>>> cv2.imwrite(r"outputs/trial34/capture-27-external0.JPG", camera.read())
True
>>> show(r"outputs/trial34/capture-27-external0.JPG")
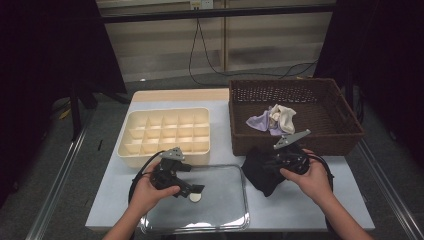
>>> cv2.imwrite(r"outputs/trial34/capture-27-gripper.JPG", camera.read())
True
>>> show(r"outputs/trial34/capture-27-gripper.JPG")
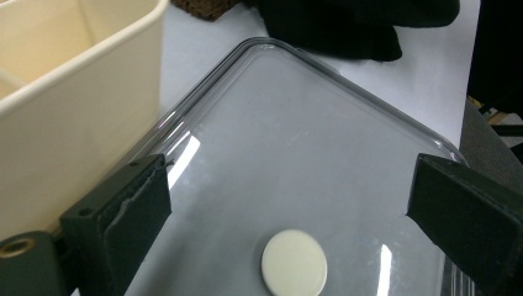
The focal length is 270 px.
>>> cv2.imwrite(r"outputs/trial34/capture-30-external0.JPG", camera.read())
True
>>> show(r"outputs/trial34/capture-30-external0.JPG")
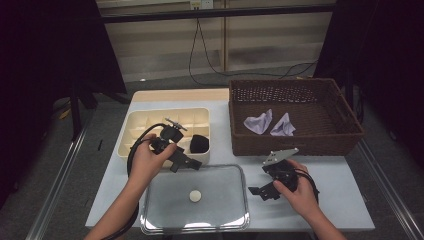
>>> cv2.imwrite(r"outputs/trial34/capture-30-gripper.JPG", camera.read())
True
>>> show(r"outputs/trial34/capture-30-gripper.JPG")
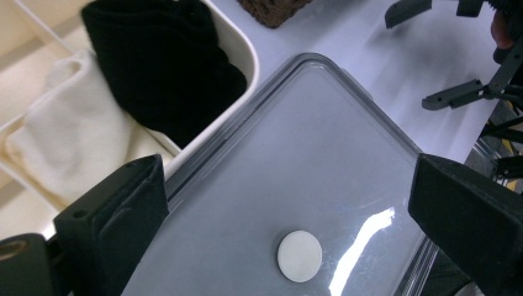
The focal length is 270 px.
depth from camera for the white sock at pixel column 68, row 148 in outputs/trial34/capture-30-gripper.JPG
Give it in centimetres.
11.7
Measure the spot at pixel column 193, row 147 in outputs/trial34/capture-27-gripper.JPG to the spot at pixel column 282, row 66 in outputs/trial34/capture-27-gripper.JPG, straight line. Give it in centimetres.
9.9
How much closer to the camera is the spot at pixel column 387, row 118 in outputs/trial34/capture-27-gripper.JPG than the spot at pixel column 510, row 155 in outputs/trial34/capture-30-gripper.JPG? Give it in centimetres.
100.0
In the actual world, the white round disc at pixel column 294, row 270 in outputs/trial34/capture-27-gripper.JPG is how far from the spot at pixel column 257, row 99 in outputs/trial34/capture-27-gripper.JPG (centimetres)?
11.1
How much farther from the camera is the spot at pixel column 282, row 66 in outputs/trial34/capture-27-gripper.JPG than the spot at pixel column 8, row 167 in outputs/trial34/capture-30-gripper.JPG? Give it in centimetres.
9.2
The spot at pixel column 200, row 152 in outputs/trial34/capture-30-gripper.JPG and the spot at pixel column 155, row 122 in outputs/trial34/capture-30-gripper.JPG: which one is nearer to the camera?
spot at pixel column 155, row 122 in outputs/trial34/capture-30-gripper.JPG
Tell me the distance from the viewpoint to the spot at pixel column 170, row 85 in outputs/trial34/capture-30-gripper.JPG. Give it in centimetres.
13.2
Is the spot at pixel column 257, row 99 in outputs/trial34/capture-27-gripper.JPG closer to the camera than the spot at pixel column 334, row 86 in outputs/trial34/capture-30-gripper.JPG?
Yes
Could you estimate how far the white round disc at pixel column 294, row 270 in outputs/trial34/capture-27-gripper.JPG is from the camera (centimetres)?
13.4
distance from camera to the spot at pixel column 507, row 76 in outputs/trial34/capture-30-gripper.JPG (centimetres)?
19.8
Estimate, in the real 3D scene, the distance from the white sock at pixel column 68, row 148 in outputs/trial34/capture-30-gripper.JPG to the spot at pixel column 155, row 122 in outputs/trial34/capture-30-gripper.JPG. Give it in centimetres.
3.8
